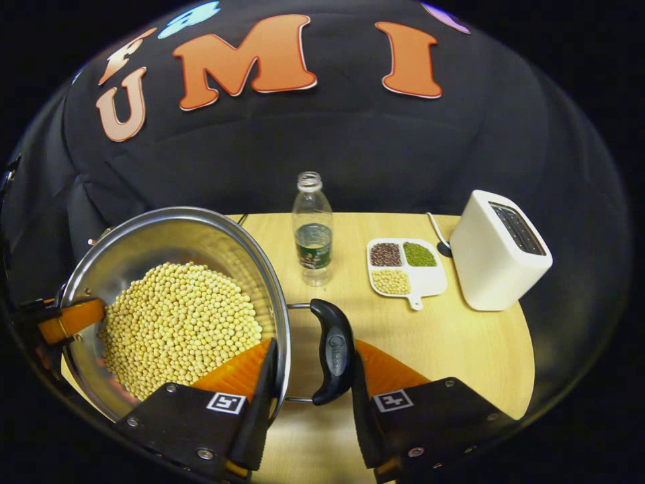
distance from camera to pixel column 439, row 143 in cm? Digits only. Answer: 44.5
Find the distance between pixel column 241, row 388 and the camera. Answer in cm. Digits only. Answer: 6.9
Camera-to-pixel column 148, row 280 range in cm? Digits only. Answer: 18.0
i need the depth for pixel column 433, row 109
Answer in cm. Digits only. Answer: 37.6
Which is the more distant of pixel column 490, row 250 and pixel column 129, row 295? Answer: pixel column 490, row 250
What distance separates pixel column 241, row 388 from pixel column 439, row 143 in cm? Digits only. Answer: 62.3
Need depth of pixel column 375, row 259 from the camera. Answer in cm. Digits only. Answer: 39.7
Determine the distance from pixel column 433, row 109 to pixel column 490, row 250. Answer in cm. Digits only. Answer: 39.6
